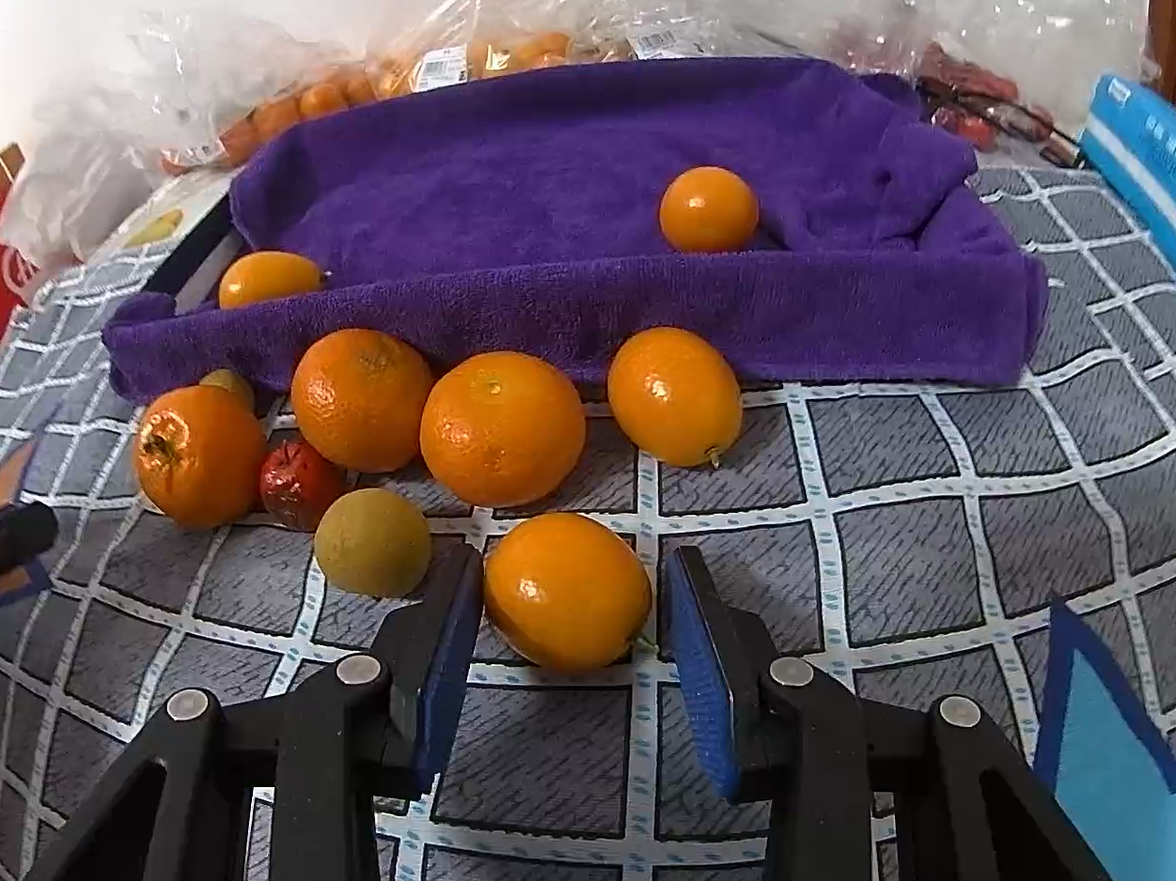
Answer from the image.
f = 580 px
Query: Give me the width of the small orange, please. In metres, please. No need to be exact.
Result: 0.03 m.
Query: How far is the yellow-green fruit seen at column 373, row 541 from where the picture was taken? In metres, please. No need to be exact.
Result: 0.12 m.
Query: Distance of the checked cloth seen at column 890, row 527 relative to the purple towel seen at column 561, row 189? In metres, please. No need to be exact.
Result: 0.19 m.
Query: Please tell me the depth of the small red fruit seen at column 293, row 485 as seen from the camera. In metres, please. No need to be exact.
Result: 0.14 m.
Query: Is it the checked cloth or the small orange that's farther from the camera?
Result: The checked cloth.
